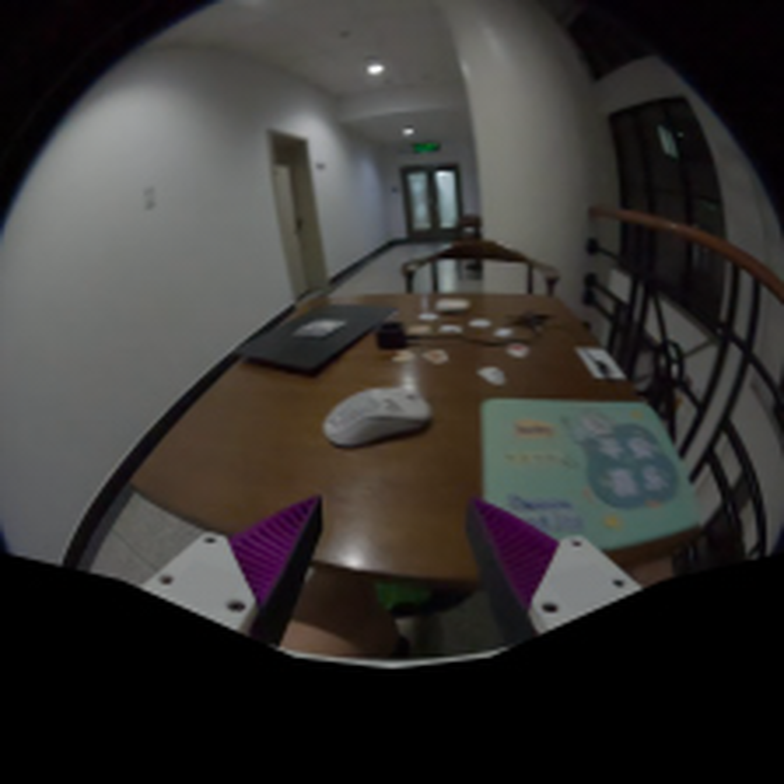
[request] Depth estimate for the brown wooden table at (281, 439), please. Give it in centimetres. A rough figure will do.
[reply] around 36 centimetres
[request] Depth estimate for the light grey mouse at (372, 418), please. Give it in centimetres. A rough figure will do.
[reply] around 34 centimetres
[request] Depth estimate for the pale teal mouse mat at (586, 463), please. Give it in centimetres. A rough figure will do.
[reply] around 27 centimetres
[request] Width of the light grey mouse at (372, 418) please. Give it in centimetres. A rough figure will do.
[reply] around 6 centimetres
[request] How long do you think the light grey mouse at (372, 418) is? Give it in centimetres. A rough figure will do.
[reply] around 12 centimetres
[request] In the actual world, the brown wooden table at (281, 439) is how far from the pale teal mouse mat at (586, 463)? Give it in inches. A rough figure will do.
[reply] around 14 inches
